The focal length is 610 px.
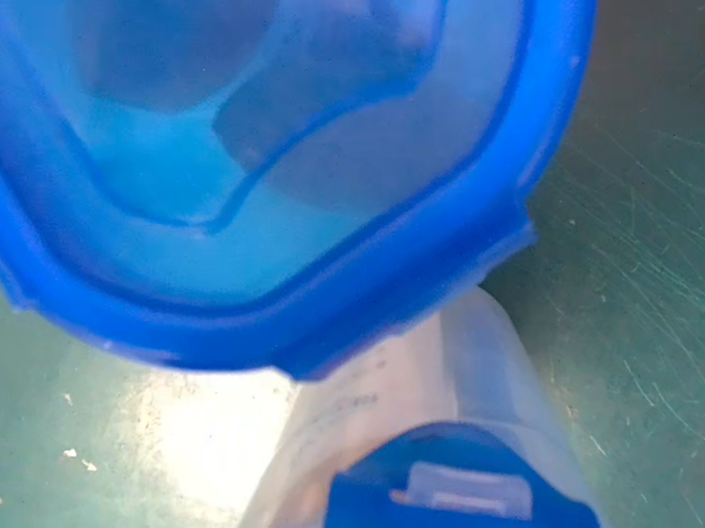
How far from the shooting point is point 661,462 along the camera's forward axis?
0.210 metres

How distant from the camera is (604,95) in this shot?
0.644 feet

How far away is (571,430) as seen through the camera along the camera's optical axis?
215 mm

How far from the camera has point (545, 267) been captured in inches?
8.21

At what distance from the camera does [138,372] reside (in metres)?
0.245

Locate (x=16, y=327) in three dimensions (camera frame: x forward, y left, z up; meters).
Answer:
(0.253, 0.130, -0.022)

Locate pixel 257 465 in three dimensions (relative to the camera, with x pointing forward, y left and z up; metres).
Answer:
(0.241, 0.035, -0.071)

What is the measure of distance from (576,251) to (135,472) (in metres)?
0.186

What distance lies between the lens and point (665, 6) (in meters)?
0.189

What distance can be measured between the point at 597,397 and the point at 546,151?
167mm

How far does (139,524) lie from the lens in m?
0.254

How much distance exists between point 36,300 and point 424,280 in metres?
0.048

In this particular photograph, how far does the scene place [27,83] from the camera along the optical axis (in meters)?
0.077

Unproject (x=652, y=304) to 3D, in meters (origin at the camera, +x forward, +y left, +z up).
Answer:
(0.203, -0.105, -0.012)

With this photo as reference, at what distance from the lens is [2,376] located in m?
0.257

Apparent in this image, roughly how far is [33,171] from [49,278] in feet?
0.041
